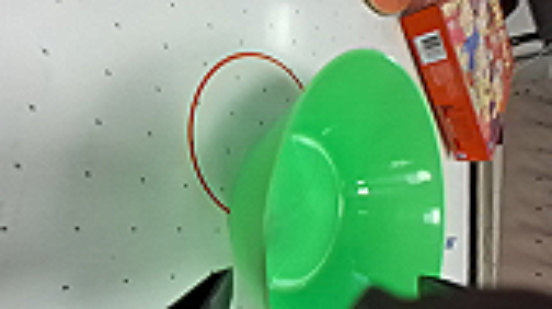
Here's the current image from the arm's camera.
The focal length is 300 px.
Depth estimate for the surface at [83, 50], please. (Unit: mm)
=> 135 millimeters
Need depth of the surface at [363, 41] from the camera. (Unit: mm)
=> 305 millimeters
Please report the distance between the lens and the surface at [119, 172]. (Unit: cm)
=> 14.3 centimeters
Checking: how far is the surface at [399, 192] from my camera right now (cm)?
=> 24.0 centimeters
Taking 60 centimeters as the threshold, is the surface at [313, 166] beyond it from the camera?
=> No
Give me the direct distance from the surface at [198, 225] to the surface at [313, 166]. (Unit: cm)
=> 10.5 centimeters
